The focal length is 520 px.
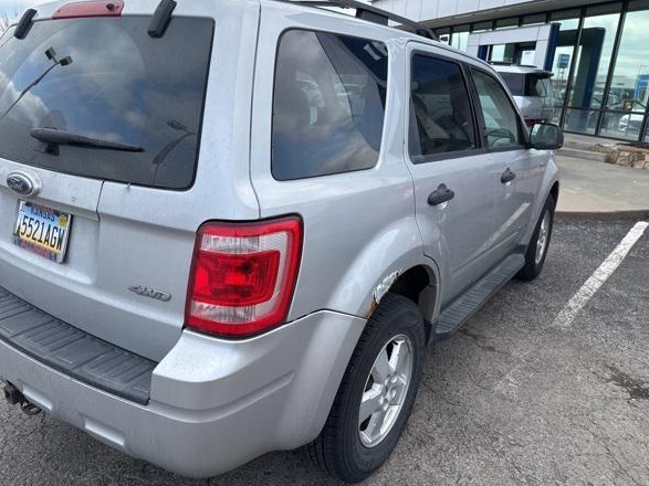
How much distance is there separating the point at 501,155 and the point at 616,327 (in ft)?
5.81

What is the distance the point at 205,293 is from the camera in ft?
5.10

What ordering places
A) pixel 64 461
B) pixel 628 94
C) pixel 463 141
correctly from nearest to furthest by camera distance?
pixel 64 461 < pixel 463 141 < pixel 628 94

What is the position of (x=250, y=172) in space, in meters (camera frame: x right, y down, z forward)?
(-0.22, -0.21, 1.55)

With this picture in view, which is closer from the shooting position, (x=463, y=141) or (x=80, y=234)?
(x=80, y=234)

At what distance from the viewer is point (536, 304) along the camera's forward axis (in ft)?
14.2

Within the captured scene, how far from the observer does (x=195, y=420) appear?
1.51 m

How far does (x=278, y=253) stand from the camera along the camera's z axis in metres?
1.58

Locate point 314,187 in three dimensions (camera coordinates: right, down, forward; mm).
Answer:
(-33, -187, 1746)

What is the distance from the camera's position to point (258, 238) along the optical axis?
153 cm

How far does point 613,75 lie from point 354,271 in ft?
47.8

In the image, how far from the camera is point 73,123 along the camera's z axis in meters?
1.82

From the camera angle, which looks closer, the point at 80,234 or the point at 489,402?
the point at 80,234

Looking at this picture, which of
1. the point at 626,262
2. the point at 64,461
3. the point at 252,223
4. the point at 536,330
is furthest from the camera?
the point at 626,262

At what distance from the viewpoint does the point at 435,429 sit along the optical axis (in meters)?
2.66

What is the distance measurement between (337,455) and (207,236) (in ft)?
3.60

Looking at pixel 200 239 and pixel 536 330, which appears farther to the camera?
pixel 536 330

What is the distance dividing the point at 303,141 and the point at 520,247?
9.61 ft

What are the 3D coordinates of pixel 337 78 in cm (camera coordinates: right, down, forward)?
(5, -62, 196)

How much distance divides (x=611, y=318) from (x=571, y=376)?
1160mm

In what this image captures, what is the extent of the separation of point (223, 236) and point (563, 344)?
300 cm

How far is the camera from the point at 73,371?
1.68 m

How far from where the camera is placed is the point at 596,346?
3655 mm
